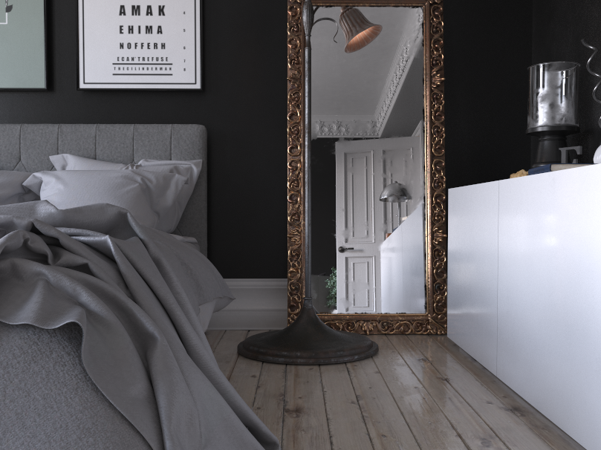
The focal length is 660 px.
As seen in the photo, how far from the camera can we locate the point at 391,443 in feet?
6.92

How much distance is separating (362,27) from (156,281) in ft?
9.17

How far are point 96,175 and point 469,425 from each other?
2338 mm

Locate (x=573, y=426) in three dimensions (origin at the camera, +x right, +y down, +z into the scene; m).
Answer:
(0.84, 0.62, 2.02)

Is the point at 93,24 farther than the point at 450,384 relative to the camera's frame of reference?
Yes

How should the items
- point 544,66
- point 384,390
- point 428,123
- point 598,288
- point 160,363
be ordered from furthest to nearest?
point 428,123, point 544,66, point 384,390, point 598,288, point 160,363

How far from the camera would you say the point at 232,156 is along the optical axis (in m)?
4.23

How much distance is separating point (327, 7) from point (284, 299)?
1.87 metres

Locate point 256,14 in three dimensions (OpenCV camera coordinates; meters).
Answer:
(-0.28, -1.34, 4.21)

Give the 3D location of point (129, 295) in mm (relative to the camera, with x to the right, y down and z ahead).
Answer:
(-464, 193, 1792)

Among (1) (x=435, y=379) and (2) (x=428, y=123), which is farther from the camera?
(2) (x=428, y=123)

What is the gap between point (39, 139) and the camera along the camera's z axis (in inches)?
160

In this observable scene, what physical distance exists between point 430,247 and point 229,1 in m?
2.00

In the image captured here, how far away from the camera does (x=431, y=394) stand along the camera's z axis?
2.68 m

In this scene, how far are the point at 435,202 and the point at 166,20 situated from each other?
6.65 feet

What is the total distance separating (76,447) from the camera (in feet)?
4.40

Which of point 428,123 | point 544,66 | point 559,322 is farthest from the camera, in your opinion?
point 428,123

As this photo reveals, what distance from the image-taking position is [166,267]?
2.04 metres

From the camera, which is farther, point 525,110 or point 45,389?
point 525,110

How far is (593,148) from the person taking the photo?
3340 millimetres

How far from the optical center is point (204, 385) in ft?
5.63

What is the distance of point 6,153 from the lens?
13.3 feet

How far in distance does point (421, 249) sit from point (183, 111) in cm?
174
